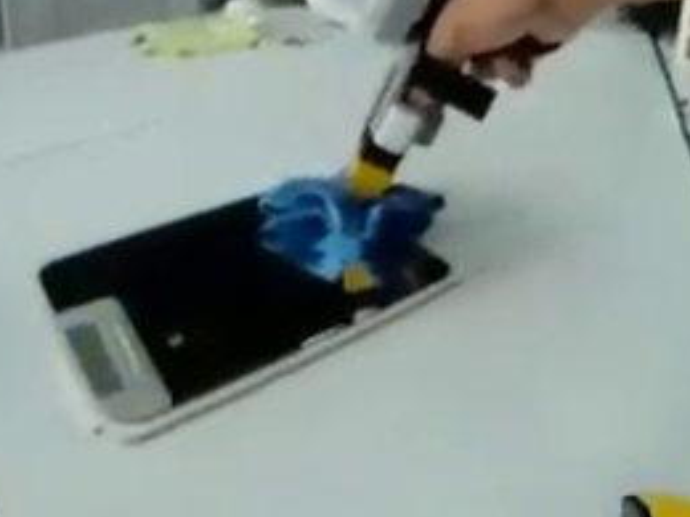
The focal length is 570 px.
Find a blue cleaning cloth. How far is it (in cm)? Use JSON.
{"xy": [330, 229], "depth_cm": 37.5}
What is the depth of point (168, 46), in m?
0.890
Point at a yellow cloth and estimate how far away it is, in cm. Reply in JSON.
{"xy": [200, 35], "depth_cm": 94.4}
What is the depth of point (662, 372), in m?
0.275
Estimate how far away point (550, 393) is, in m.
0.269
